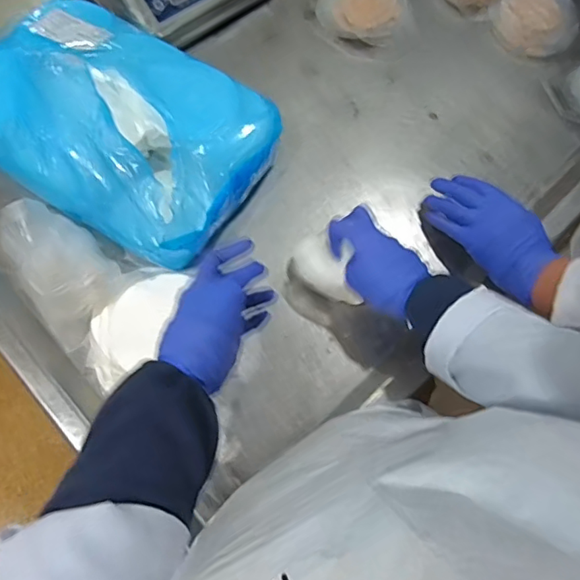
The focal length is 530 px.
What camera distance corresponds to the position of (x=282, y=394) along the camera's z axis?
0.600 meters

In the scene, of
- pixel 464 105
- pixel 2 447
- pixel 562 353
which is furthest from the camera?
pixel 2 447

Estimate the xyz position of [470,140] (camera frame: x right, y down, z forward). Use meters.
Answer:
(0.257, -0.213, 0.732)

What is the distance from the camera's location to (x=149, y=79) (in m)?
0.627

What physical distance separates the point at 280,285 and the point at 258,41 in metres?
0.384

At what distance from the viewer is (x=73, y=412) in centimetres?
57.2

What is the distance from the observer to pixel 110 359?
580 mm

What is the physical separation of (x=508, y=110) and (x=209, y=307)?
0.580 m

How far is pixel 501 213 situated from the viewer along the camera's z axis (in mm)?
600

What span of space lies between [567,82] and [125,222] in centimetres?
68.1

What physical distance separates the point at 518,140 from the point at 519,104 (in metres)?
0.067

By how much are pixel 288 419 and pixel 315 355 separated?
78 millimetres

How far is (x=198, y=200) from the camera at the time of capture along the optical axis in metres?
0.594

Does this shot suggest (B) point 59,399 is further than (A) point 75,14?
No

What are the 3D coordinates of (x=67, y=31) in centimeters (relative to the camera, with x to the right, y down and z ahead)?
(-28.8, -33.5, 66.9)

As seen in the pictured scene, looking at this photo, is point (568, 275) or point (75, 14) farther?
point (75, 14)

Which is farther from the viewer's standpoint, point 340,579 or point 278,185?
point 278,185

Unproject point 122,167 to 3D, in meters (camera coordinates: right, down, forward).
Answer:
(-0.184, -0.136, 0.577)

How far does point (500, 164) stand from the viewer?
2.341 feet

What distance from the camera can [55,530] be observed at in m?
0.317

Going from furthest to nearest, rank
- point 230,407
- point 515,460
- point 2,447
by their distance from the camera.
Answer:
point 2,447 > point 230,407 > point 515,460

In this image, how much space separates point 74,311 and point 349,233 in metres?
0.321

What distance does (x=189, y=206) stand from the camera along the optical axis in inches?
23.07
